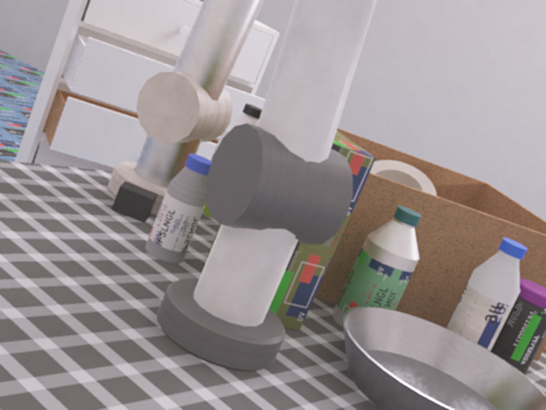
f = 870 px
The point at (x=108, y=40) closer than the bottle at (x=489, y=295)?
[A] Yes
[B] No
[B] No
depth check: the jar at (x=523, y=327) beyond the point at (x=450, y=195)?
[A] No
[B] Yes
[A] No
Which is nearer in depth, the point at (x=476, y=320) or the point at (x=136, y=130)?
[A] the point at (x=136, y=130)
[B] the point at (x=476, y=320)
[B] the point at (x=476, y=320)
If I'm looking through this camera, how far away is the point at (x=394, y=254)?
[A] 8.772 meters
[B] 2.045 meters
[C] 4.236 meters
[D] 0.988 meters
[D] 0.988 meters
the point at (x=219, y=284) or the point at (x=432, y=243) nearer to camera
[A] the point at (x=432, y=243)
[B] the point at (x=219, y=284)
[B] the point at (x=219, y=284)
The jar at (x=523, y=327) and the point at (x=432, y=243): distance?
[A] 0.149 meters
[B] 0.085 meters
[A] 0.149 meters
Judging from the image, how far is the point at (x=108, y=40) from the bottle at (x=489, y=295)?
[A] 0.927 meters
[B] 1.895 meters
[B] 1.895 meters
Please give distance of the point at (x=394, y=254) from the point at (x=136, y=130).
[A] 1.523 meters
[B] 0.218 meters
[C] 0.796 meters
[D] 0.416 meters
[A] 1.523 meters
